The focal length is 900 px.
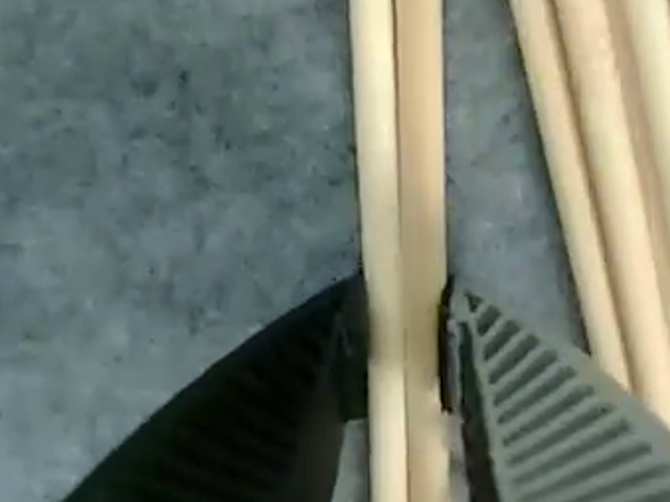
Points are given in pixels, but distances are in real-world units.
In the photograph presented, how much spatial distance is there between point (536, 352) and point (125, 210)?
0.06m

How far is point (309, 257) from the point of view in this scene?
0.441 feet

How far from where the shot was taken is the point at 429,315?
13.5 centimetres

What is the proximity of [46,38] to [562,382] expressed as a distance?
3.17 inches

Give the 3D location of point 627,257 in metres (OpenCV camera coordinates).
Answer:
(0.043, 0.001, 0.130)

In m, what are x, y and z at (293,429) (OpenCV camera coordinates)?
(-0.004, 0.019, 0.102)

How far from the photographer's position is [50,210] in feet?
0.44

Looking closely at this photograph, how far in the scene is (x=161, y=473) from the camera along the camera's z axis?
9.7 centimetres

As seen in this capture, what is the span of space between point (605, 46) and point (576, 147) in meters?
0.02

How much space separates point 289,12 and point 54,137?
37 millimetres

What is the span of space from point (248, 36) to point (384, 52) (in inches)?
0.73

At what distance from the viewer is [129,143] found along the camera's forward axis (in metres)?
0.13

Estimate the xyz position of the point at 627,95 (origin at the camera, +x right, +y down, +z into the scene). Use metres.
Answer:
(0.041, -0.022, 0.121)

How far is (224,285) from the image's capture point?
0.14 meters

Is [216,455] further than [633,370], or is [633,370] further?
[633,370]

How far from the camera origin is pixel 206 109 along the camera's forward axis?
0.12 m

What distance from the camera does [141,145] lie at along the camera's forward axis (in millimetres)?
128

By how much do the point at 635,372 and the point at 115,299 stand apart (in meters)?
0.08

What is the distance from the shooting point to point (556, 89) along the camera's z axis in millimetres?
123

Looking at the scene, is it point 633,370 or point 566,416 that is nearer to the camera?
point 566,416
